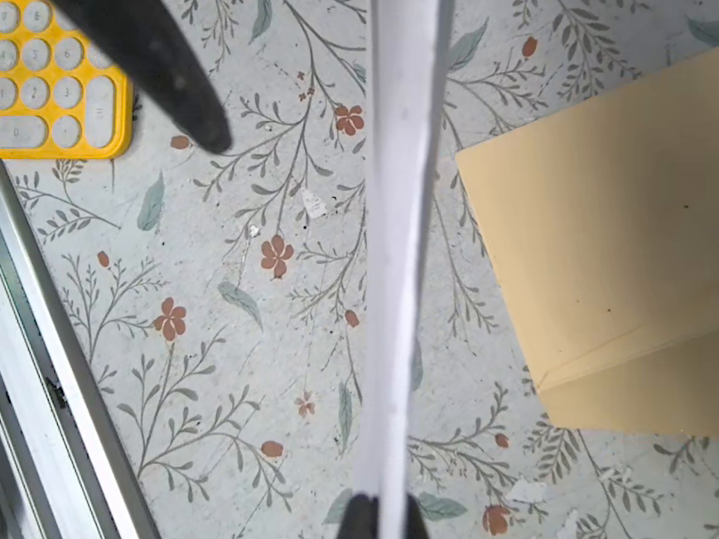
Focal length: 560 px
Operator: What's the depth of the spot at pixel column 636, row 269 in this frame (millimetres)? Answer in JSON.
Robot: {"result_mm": 248}
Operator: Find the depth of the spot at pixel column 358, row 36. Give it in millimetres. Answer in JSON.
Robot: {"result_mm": 275}
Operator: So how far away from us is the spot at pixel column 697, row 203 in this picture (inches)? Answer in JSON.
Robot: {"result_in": 9.5}
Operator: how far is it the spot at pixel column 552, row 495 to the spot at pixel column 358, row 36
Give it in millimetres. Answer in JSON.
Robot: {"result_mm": 224}
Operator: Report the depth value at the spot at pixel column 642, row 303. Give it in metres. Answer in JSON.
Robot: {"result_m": 0.247}
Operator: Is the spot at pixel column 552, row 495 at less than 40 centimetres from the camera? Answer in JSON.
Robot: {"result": true}
